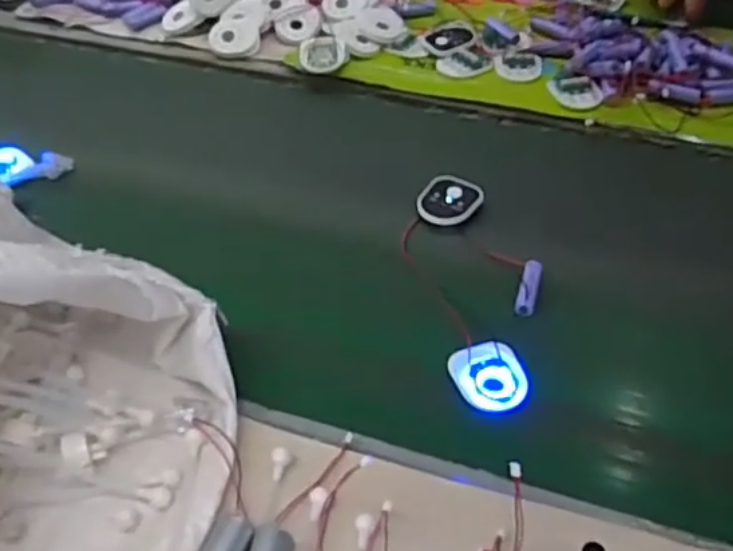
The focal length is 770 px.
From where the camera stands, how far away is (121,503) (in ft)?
1.595

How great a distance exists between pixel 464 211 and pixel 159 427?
0.323 meters

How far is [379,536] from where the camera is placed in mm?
457

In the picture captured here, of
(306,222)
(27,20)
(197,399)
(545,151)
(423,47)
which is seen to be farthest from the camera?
(27,20)

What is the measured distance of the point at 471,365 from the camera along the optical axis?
55.8cm

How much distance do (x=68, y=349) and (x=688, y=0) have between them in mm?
772

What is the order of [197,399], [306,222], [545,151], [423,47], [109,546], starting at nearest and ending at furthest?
[109,546] → [197,399] → [306,222] → [545,151] → [423,47]

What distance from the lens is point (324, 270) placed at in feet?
2.211

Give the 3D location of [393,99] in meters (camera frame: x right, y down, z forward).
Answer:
(0.030, -0.191, 0.836)

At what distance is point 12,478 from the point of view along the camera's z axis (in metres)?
0.499

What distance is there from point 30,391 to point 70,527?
103 millimetres

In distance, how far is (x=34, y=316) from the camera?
602mm

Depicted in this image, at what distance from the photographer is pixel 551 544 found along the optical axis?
1.495 feet

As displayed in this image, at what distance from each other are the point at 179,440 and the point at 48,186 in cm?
36.6

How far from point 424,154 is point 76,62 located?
46.3 cm

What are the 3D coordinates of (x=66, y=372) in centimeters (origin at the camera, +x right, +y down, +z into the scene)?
(-21.6, 7.0, 55.4)

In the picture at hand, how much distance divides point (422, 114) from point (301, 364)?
1.013ft

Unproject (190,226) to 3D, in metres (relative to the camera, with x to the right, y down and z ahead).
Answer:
(-0.160, -0.044, 0.701)

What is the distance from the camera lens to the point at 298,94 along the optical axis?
2.793 feet

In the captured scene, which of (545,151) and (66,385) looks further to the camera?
(545,151)

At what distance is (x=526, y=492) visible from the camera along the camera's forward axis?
0.486 meters

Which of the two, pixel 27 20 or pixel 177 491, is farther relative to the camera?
pixel 27 20

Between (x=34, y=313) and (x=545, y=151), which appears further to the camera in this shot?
(x=545, y=151)
